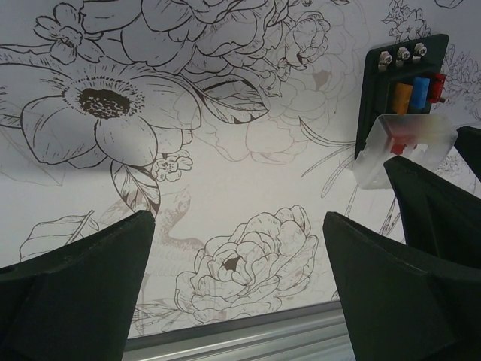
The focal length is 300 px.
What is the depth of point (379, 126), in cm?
20.0
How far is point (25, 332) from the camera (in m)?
0.06
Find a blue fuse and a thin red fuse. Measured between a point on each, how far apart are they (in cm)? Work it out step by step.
Blue fuse: at (422, 83), depth: about 18.7 cm
Thin red fuse: at (438, 79), depth: about 19.3 cm
Gap across the image: about 1.6 cm
Depth gap = 19.3 - 18.7 = 0.6 cm
Distance = sqrt(gap across the image^2 + depth gap^2) = sqrt(1.6^2 + 0.6^2) = 1.7 cm
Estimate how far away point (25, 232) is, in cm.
16.1
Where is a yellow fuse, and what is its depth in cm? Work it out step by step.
Position in the image: (403, 90)
Opposite edges: (397, 114), (405, 84)
Apparent size = sqrt((405 - 397)^2 + (114 - 84)^2) = 31 px
Physical size: about 2.0 cm
Distance from the camera = focal length * physical size / apparent size = 300 * 2.0 / 31 = 19.4 cm
